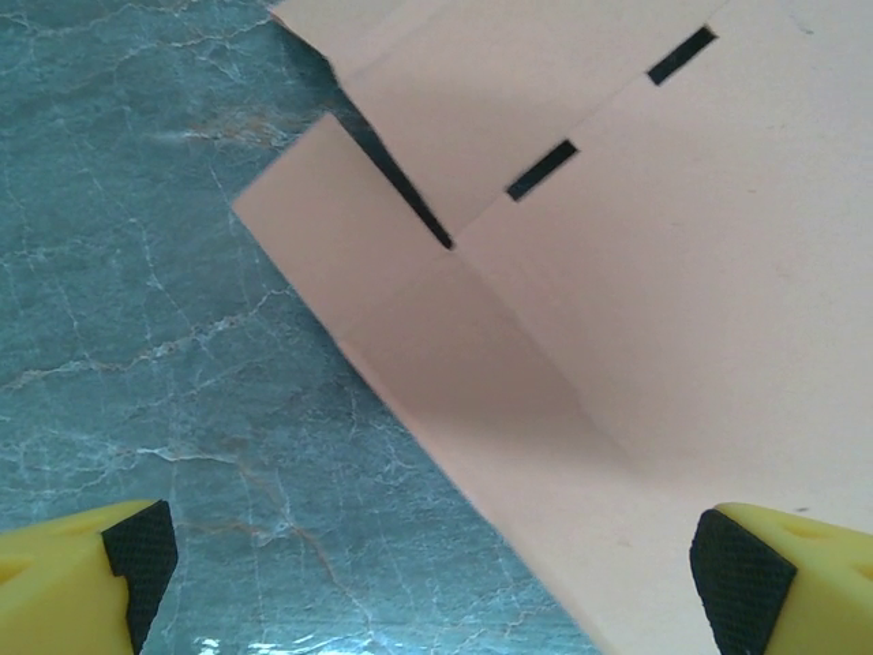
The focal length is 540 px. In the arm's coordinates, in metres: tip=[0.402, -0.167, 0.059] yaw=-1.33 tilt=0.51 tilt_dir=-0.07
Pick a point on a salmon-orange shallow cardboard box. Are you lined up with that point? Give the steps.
Salmon-orange shallow cardboard box: pixel (625, 347)
Where the gripper would land: (409, 467)
Gap right in the picture ≈ 0.057 m
Gap up in the picture ≈ 0.030 m
Picture right, in the arm's axes = (cos(yaw), sin(yaw)) = (cos(-1.33), sin(-1.33)) = (0.238, -0.971)
Picture up, in the arm's axes = (-sin(yaw), cos(yaw)) = (0.971, 0.238)
Move = gap right × picture right + gap up × picture up = 0.057 × (0.238, -0.971) + 0.030 × (0.971, 0.238) = (0.043, -0.048) m
Target = tip + move = (0.402, -0.167) + (0.043, -0.048) = (0.445, -0.215) m
Distance to move = √(0.043² + (-0.048)²) = 0.064 m
Lined up (within 0.02 m)? 0.064 ≥ 0.02, so no
